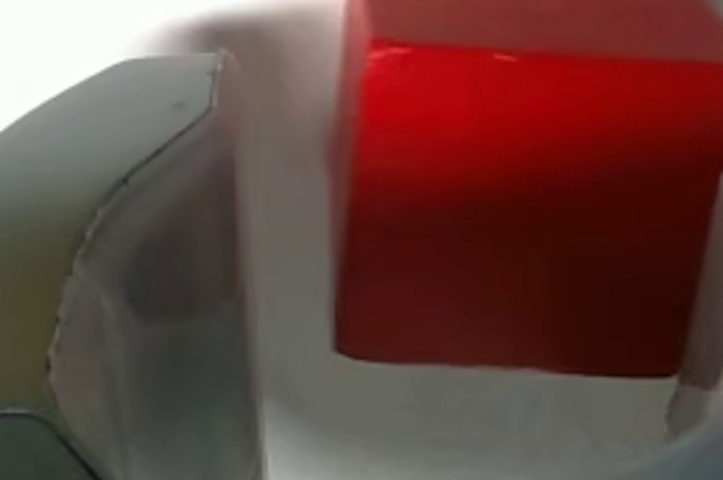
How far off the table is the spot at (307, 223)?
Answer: approx. 0mm
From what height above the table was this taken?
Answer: approx. 142mm
